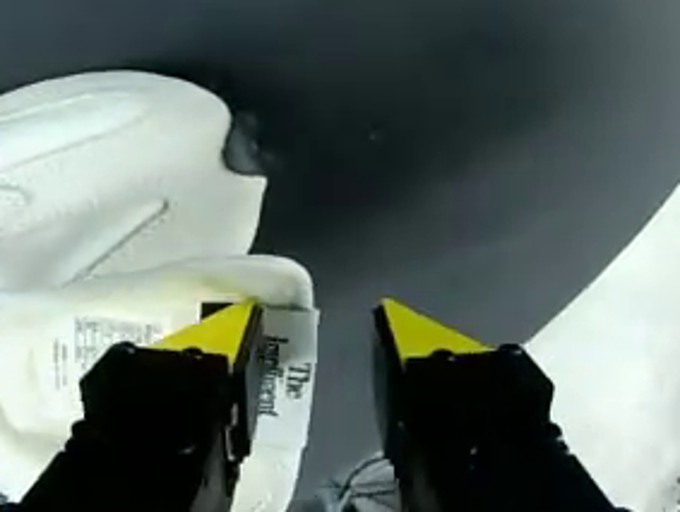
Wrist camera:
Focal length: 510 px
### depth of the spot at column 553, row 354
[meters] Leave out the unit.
1.544

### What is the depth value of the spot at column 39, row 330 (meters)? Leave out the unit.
0.123

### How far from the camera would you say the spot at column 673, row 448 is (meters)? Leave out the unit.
2.504

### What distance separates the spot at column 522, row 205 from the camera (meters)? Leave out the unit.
0.264

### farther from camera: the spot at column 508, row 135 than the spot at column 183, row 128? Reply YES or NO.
YES

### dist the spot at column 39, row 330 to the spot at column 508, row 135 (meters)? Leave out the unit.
0.223

